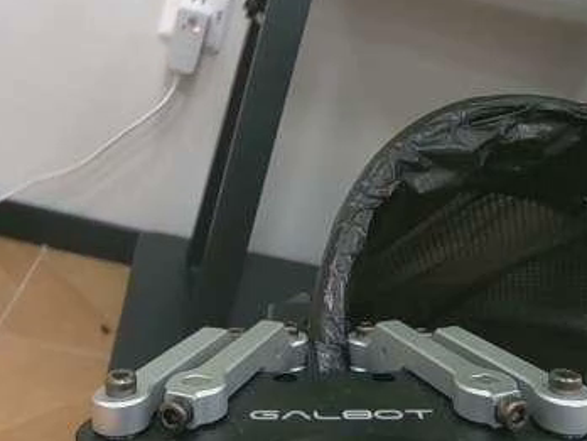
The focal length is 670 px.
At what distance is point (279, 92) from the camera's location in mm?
644

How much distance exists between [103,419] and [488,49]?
0.904 meters

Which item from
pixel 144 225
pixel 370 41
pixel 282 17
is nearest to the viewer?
pixel 282 17

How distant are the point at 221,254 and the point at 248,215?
48 millimetres

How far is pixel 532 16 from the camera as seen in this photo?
3.041ft

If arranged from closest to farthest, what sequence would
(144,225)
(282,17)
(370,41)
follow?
(282,17) → (370,41) → (144,225)

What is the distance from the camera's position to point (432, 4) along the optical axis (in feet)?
2.980

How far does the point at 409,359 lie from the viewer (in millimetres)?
176

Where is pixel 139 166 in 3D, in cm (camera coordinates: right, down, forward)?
(-22.6, -8.0, 96.7)

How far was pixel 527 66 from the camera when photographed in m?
0.955

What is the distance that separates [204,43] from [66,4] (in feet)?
0.637

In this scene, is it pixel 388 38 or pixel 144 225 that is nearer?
pixel 388 38

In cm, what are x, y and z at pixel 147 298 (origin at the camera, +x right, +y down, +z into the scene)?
(-17.0, 9.0, 78.4)

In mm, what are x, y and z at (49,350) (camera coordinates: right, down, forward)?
(-286, 152, 790)

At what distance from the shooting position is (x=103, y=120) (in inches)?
36.85

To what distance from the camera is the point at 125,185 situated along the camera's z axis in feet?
3.203

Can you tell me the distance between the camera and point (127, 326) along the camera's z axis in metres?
0.725

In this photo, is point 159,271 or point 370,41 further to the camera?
point 370,41

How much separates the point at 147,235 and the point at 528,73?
599 mm

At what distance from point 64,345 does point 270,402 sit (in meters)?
0.708

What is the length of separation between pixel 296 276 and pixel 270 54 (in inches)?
15.66

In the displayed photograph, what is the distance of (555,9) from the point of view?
0.925m

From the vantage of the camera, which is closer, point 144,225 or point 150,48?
point 150,48
